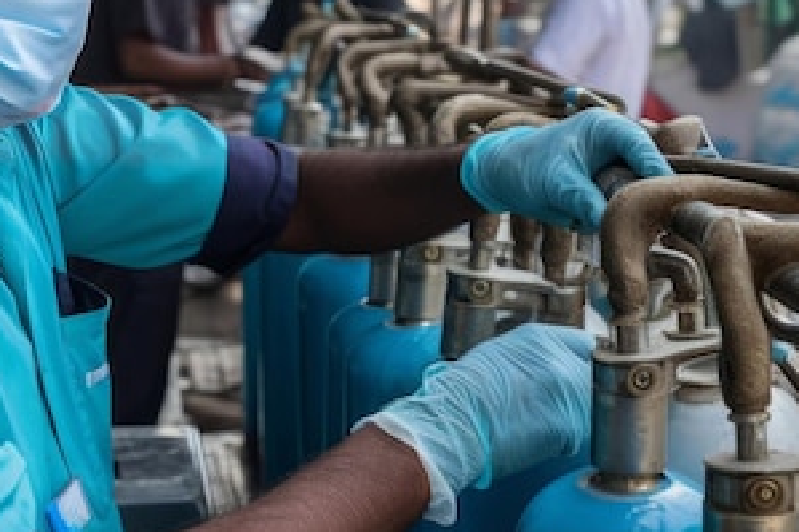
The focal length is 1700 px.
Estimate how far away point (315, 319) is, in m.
2.11
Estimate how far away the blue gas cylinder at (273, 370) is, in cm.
256.2
